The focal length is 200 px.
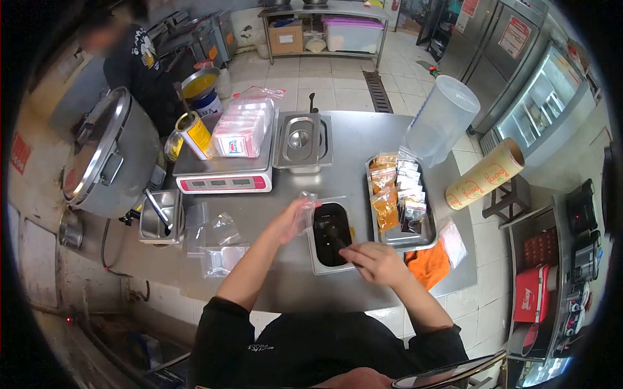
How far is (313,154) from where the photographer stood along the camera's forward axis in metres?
0.526

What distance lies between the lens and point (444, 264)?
1.561 feet

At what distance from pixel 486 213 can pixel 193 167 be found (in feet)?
7.375

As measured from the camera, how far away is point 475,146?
5.814 feet

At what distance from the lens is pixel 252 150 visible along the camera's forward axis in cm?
49.1

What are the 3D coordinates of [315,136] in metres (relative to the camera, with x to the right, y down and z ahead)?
(0.005, -0.151, 0.531)

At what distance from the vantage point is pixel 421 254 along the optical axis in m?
0.500

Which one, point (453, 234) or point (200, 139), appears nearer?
point (200, 139)

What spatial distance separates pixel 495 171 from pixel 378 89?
200.4 centimetres

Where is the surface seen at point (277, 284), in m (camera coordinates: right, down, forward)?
(-0.114, 0.293, 0.576)

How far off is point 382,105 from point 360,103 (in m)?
0.245

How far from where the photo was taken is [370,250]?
1.030 feet

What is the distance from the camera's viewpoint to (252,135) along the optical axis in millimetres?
477

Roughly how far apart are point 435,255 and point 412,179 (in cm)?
24.8

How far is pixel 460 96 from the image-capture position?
42.3 centimetres

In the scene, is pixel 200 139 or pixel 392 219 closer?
pixel 200 139

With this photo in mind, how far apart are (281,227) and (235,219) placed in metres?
0.227

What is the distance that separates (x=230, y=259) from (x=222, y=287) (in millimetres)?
164

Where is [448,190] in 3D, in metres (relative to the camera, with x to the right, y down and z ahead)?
(0.456, -0.004, 0.564)

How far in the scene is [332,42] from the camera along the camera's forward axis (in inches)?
76.86
